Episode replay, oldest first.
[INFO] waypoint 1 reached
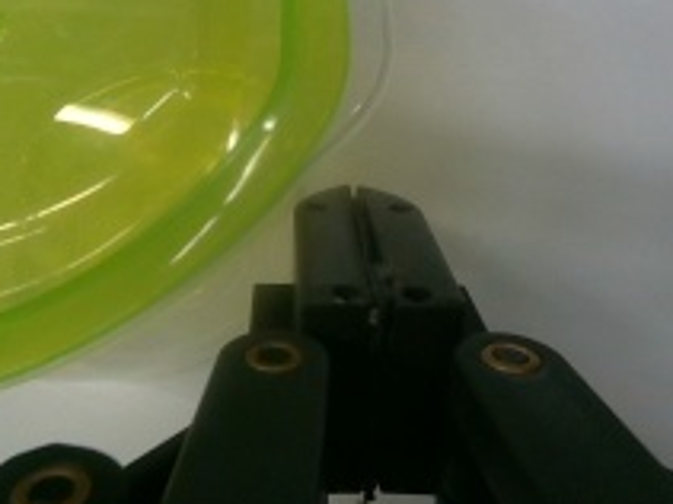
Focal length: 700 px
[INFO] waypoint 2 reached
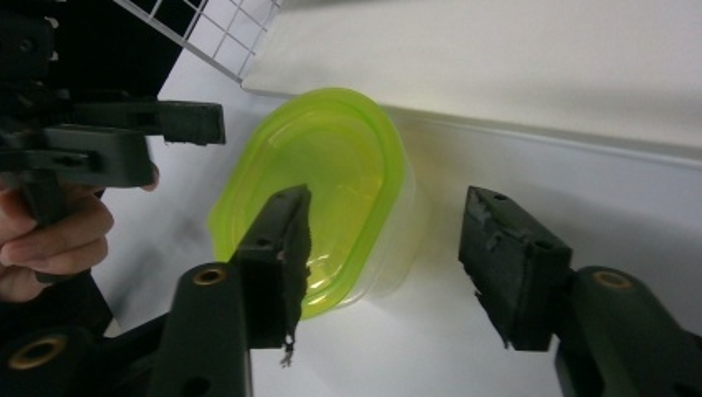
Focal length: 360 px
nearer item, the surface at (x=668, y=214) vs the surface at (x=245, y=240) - The surface at (x=245, y=240)
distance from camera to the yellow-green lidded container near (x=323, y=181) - 15.9 cm
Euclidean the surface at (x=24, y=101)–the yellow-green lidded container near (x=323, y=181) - 16.7 cm
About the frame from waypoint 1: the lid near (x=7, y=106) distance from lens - 16.2 cm
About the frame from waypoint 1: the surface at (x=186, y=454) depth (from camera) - 5.9 cm
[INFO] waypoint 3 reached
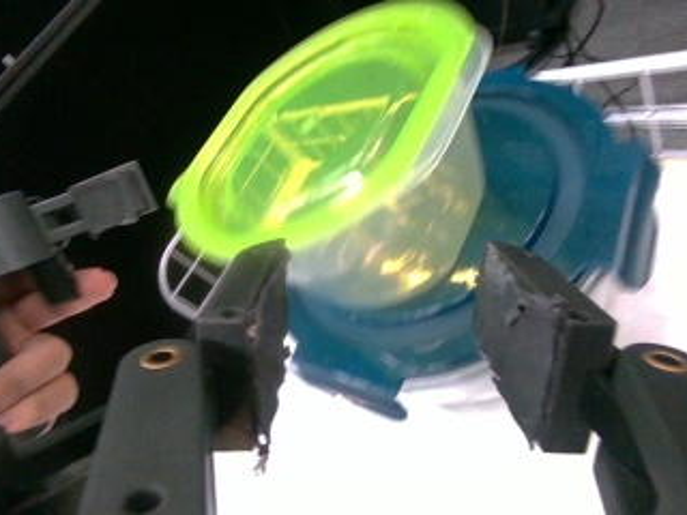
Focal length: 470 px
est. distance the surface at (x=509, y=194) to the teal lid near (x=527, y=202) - 0.8 cm
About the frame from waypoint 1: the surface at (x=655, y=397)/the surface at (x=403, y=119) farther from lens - The surface at (x=403, y=119)
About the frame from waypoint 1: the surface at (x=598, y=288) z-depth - 12.4 cm
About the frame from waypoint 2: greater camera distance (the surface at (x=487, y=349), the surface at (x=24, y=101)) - The surface at (x=24, y=101)
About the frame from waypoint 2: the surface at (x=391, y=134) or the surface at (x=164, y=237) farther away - The surface at (x=164, y=237)
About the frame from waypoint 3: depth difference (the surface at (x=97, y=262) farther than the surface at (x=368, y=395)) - 93.5 cm
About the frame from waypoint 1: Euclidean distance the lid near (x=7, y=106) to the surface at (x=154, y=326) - 7.7 cm
